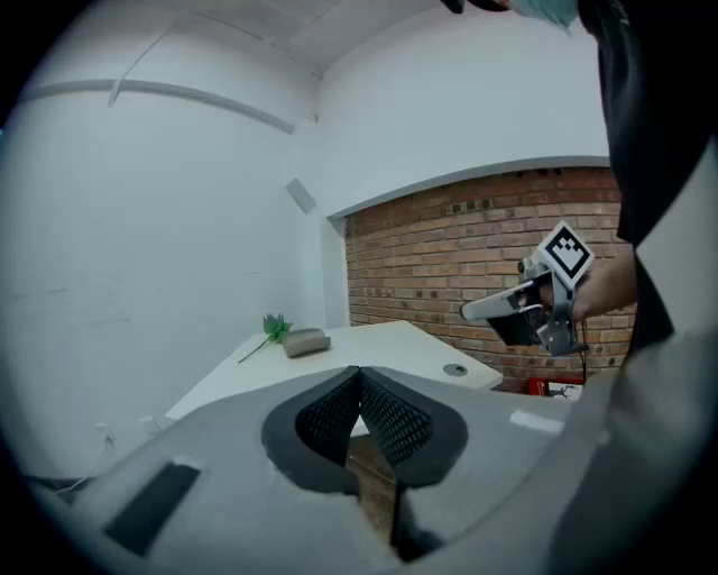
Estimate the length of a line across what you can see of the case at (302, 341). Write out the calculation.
Real span ≈ 16.1 cm
Opposite edges: (282, 346), (328, 336)
Span in pixels = √((328 − 282)² + (346 − 336)²) = 47 px
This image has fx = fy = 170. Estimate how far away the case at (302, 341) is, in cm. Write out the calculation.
Distance from the camera = focal length × real span / span in pixels = 170 × 16.1 / 47 = 58.2 cm
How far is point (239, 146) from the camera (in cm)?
69.6
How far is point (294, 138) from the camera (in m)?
0.953
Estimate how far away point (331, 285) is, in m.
1.082
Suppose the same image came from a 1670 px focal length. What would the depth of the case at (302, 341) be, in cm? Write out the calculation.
Distance from the camera = focal length × real span / span in pixels = 1670 × 16.1 / 47 = 572.1 cm
